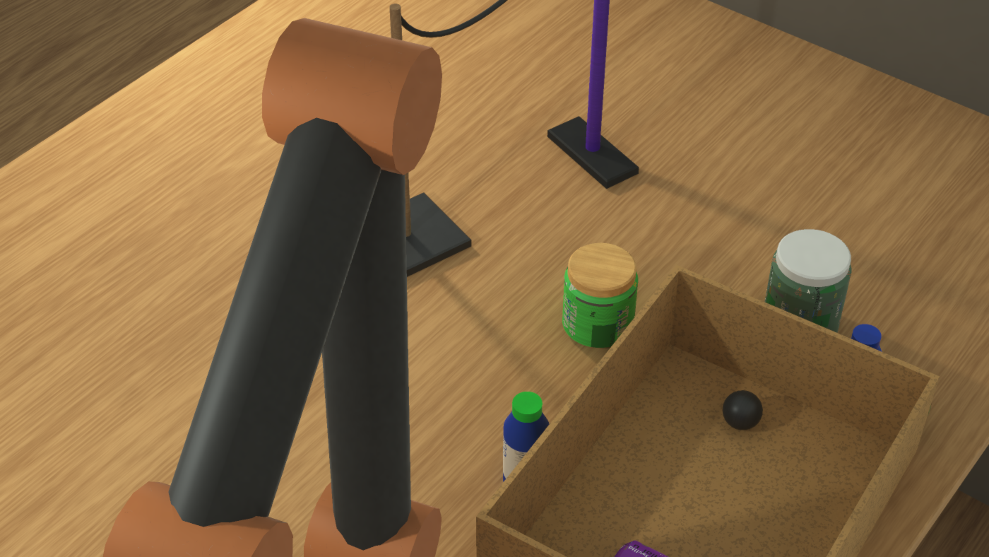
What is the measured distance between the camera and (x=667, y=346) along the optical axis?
175.1cm

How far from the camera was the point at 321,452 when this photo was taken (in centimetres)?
164.9

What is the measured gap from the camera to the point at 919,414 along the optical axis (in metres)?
1.547

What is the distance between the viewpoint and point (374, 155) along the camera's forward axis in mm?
1027

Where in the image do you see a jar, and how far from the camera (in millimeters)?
[810,277], 1677 millimeters

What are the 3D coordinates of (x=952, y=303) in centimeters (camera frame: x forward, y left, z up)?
(181.1, -53.6, -2.9)

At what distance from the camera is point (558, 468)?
158.0 centimetres

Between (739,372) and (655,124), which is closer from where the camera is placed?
(739,372)

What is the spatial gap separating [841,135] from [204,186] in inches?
32.58

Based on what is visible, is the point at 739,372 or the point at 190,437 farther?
the point at 739,372

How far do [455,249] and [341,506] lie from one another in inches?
23.78

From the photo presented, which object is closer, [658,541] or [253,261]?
[253,261]

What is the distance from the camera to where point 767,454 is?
164.6 centimetres

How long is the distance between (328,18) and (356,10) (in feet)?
0.141

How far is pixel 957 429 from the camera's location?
1.675 m

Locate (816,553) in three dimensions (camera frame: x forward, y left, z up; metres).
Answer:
(1.556, -0.323, -0.276)

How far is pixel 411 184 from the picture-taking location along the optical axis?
195.8 centimetres

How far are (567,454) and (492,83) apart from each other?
2.260 feet
